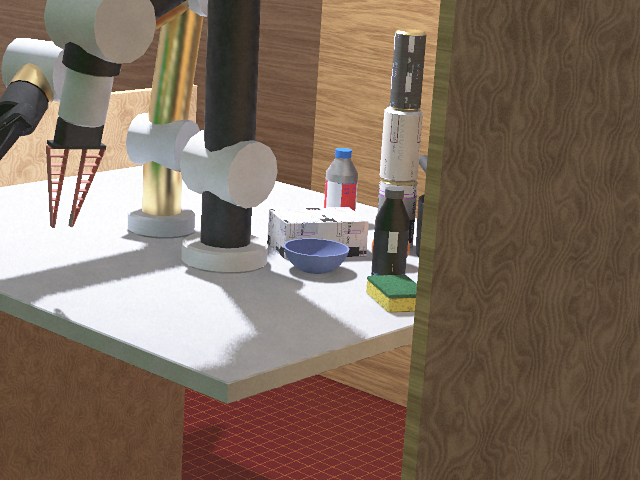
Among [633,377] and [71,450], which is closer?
[633,377]

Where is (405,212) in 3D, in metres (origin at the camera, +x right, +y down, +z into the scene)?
(0.134, -0.043, 2.290)

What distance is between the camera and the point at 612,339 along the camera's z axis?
193.9 cm

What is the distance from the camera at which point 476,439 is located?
1738 millimetres

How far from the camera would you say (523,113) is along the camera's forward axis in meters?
1.659

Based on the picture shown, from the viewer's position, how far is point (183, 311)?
6.985 ft

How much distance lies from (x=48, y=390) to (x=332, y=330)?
109.5 centimetres

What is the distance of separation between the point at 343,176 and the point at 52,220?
2.228 feet

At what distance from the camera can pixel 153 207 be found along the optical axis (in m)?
2.519

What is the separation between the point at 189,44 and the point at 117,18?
49.9 cm

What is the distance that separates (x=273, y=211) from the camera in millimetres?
2488

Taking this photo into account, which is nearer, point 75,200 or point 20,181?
point 75,200

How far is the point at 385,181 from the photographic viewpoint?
8.214ft

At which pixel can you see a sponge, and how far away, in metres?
(393, 292), 2.190 metres

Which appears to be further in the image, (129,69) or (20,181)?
(129,69)

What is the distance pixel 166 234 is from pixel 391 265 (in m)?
0.435

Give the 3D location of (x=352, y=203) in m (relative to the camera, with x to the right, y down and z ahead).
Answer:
(0.059, -0.067, 2.661)

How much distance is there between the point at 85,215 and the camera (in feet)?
8.628
